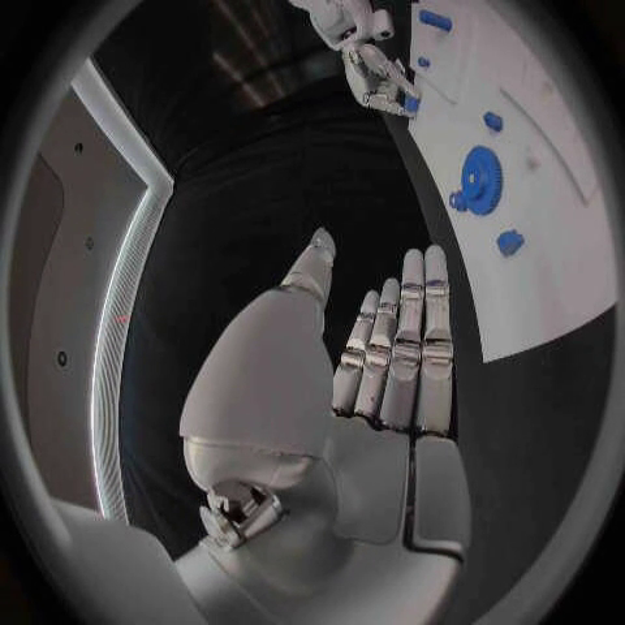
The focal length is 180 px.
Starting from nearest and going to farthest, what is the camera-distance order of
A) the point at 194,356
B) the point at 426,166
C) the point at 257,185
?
1. the point at 426,166
2. the point at 194,356
3. the point at 257,185

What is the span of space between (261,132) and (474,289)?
1.601 m

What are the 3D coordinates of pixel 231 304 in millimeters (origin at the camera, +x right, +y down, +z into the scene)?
(-372, -29, 731)

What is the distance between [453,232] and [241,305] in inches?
28.80

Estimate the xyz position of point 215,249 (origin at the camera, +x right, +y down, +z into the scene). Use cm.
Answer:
(-53.7, -27.1, 84.3)

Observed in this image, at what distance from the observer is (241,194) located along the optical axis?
0.934m

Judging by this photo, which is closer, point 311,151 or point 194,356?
point 194,356

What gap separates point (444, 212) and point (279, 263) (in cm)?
63.6

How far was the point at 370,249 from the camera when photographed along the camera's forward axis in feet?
2.223

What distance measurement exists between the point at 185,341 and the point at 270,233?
1.943 ft

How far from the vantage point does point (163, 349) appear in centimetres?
72.8

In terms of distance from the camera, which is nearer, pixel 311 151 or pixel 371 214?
pixel 371 214

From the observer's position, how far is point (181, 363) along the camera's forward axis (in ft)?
2.268

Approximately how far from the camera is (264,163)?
99.0 cm

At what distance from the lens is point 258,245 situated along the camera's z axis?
0.792m

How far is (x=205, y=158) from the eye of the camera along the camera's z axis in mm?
1139

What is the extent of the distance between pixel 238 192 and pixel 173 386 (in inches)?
37.51

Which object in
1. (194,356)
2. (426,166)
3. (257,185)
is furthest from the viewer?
(257,185)

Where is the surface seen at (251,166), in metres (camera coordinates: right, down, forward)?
(-0.434, -0.802, 1.012)

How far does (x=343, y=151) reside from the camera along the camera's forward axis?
88.3 centimetres

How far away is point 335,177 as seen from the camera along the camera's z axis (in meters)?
0.826

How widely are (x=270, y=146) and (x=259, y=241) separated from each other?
735mm
